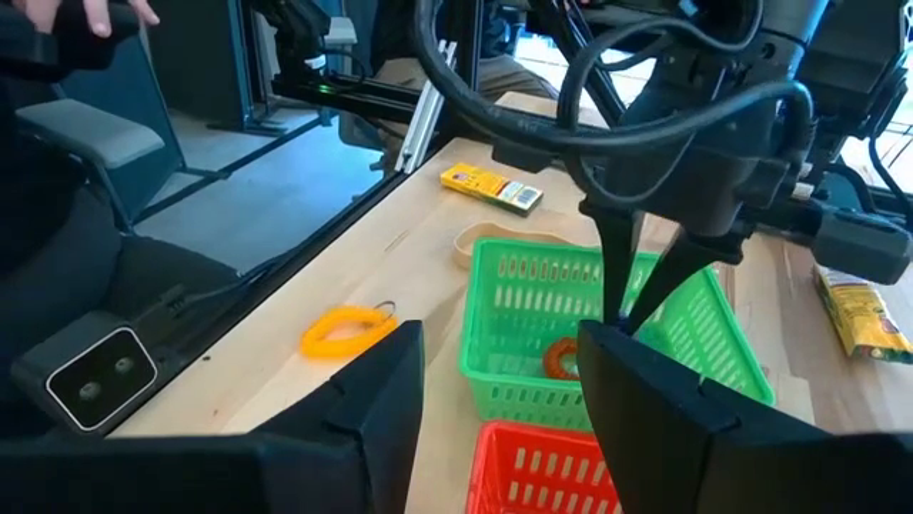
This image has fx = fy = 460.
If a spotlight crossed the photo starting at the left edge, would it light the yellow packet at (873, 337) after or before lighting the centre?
after

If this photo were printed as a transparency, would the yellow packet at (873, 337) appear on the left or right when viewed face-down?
left

